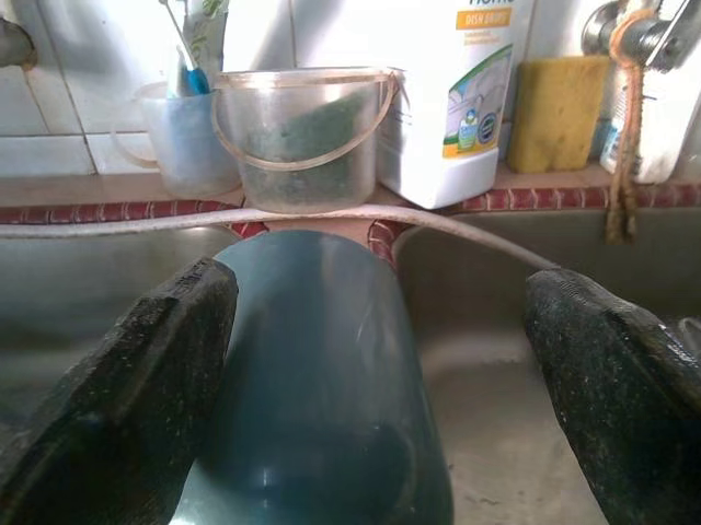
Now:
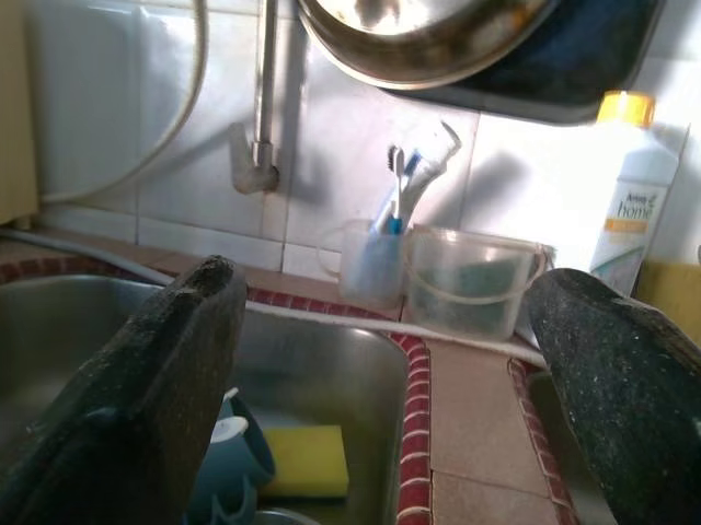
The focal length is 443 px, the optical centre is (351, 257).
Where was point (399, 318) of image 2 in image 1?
[242, 202]
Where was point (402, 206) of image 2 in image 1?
[197, 50]
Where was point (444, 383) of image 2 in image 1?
hidden
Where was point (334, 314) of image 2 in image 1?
[160, 216]
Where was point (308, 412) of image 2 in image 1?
hidden
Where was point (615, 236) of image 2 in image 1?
[471, 35]
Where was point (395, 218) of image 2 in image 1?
[191, 70]
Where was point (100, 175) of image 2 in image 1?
out of view
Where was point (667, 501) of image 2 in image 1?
on the gripper
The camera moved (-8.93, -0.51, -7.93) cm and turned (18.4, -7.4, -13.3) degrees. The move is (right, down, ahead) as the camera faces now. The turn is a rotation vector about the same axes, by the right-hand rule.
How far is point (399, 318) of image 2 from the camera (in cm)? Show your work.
Same point in image 1: (242, 202)
Lens distortion: small
Without the rotation = (242, 202) rotated by (-18.4, 7.4, 13.3) degrees = (300, 327)
Parallax in x = 300 − 399 = -99 px
Pixels from centre = 300 − 351 = -51 px
Depth = (focal length × move right − pixels from centre × move ahead) ÷ parallax = (443 × (-8.93) − (-51) × (-7.93)) ÷ (-99) = (-3955.99 − 404.43) ÷ (-99) = -4360.42 ÷ (-99) = 44.0 cm
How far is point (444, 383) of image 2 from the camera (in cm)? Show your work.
Same point in image 1: hidden, so can't triangulate
Estimated depth ≈ 32.8 cm
